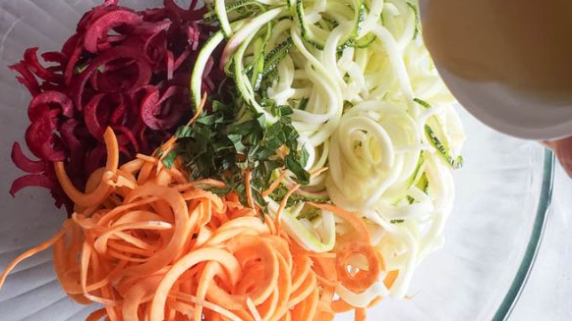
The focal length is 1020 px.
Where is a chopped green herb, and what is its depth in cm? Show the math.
Position in the image: (244, 148)
Edge pixels: (176, 133), (305, 162)
Size in pixels = √((305 − 176)² + (162 − 133)²) = 132 px
Actual size ≈ 5.3 cm
Depth = focal length × actual size ÷ size in pixels = 1020 × 5.3 ÷ 132 = 41.0 cm
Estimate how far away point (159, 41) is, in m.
0.423
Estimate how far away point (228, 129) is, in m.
0.410
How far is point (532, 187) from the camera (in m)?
0.451
